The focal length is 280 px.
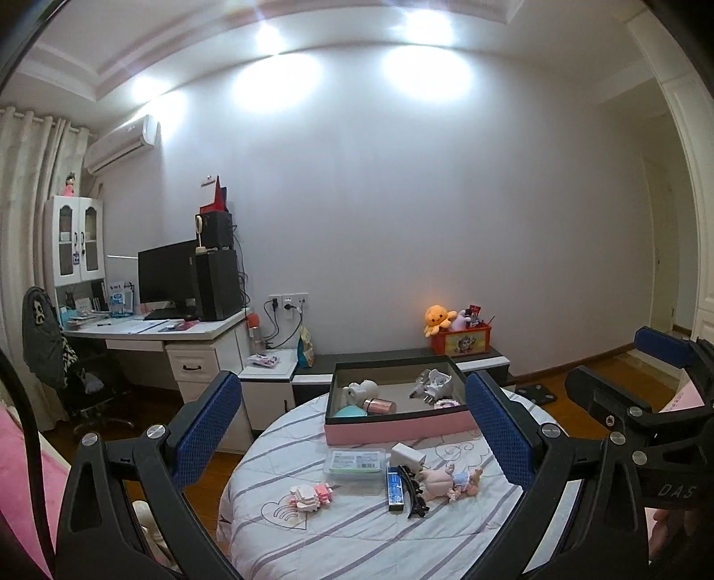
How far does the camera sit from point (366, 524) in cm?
24.4

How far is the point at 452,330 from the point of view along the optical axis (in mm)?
1408

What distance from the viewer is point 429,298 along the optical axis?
158.1cm

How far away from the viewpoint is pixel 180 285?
1435 millimetres

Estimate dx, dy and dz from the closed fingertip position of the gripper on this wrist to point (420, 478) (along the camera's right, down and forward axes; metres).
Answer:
(0.095, 0.218, 0.176)

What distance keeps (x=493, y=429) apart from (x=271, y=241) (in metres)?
1.603

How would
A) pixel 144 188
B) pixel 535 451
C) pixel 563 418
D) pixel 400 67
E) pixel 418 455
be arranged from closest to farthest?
pixel 535 451
pixel 418 455
pixel 563 418
pixel 400 67
pixel 144 188

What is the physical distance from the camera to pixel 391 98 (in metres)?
1.412

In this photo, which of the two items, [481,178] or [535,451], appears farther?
[481,178]

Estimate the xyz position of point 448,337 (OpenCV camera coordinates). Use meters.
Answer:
(0.522, 0.232, 1.402)

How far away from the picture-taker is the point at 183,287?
1.436 m

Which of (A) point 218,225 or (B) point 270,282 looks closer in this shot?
(A) point 218,225

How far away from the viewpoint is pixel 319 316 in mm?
1610

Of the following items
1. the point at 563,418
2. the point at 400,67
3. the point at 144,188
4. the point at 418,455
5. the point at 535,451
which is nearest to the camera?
the point at 535,451

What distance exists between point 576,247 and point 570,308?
1.498 feet

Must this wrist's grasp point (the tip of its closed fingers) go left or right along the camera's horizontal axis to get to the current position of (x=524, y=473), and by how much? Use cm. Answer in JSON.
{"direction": "right", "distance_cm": 5.1}

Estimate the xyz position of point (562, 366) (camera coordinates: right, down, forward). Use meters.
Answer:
(1.660, 0.567, 1.633)

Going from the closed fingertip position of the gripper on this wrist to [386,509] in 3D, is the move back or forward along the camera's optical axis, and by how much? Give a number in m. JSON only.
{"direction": "forward", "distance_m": 0.136}

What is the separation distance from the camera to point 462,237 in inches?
60.08

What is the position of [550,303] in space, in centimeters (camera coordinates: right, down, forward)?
(140.9, 6.6, 157.2)

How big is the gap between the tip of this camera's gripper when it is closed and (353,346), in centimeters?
153.1

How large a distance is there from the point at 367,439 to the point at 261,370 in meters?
1.077

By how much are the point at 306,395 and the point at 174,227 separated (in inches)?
54.90

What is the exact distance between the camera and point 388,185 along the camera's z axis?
4.900ft

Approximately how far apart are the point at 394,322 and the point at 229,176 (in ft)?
4.495

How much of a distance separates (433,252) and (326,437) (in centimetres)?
133.3
